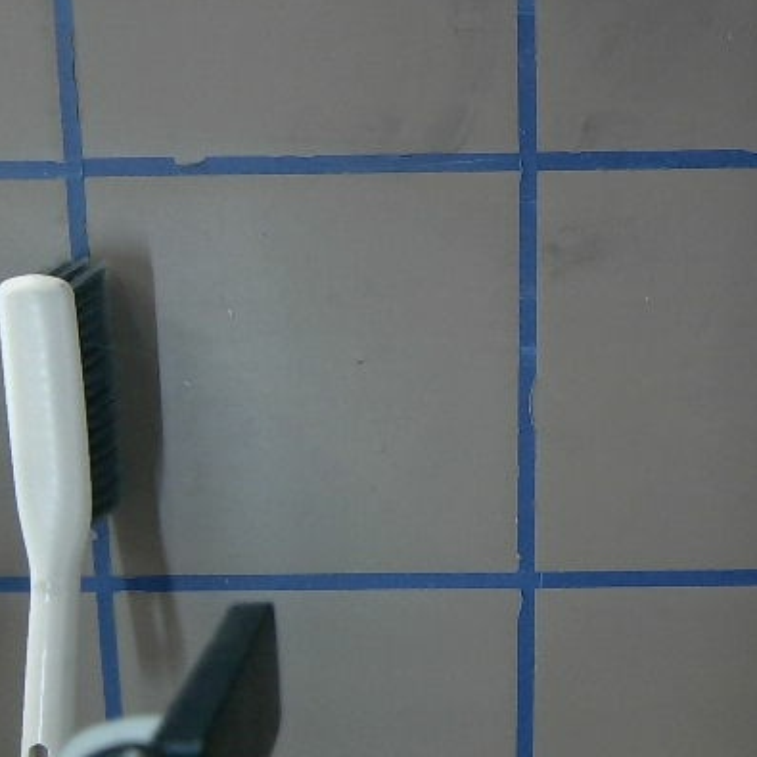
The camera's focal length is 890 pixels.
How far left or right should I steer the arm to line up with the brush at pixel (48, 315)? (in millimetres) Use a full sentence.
I need to move sideways to line up with the brush at pixel (48, 315), and the move is 222 mm to the left.
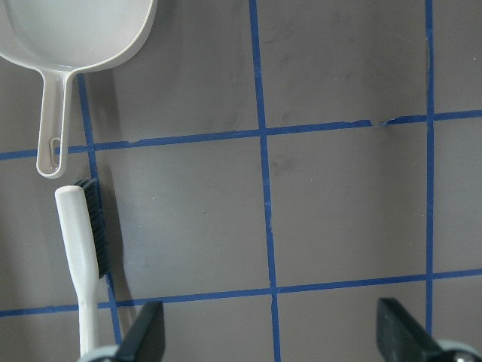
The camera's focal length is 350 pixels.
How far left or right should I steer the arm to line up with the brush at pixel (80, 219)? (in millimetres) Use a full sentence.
I need to move sideways to line up with the brush at pixel (80, 219), and the move is 221 mm to the left.
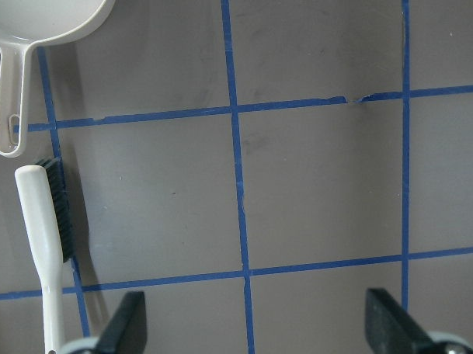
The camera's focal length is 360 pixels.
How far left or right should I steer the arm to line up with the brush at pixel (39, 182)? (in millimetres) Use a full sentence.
I need to move sideways to line up with the brush at pixel (39, 182), and the move is 240 mm to the left.
